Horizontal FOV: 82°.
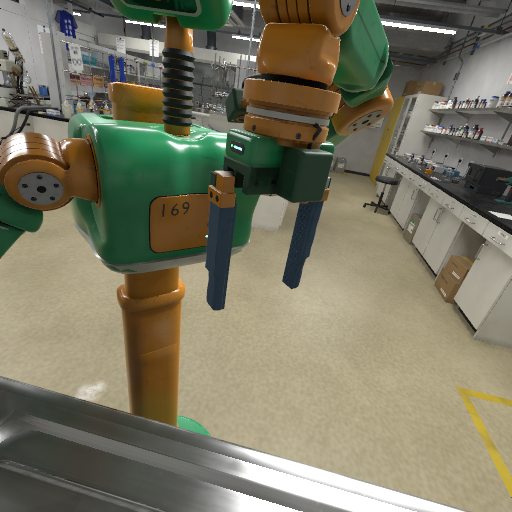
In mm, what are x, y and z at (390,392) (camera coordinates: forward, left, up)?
(1595, -728, -739)

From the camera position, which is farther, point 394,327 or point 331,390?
point 394,327

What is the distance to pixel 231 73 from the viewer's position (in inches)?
132.84

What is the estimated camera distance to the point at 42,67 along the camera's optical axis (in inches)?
219.12

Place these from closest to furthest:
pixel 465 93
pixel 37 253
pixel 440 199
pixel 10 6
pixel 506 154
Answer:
pixel 37 253, pixel 440 199, pixel 506 154, pixel 465 93, pixel 10 6

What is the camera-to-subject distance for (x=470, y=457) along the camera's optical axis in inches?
52.67

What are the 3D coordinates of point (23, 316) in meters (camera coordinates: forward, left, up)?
(1.687, 1.331, -0.346)

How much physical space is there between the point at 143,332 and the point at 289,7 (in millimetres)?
706

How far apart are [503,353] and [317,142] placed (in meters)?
2.583

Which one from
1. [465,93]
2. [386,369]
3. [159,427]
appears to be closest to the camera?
[159,427]

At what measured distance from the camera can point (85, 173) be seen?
0.354 m

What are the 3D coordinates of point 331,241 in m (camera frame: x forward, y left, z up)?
(3.364, -0.862, 0.165)

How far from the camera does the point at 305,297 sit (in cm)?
228.2

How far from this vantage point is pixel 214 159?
42.2 cm

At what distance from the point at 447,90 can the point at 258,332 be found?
561.0 cm

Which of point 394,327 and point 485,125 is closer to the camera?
point 394,327

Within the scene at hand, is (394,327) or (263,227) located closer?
(394,327)

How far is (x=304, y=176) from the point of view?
0.203 m

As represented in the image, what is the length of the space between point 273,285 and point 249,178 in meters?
2.185

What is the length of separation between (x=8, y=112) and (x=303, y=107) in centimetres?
452.1

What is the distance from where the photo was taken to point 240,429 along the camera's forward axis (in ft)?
4.250

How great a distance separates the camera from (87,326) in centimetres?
169.2

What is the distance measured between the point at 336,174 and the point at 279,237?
4.669 m
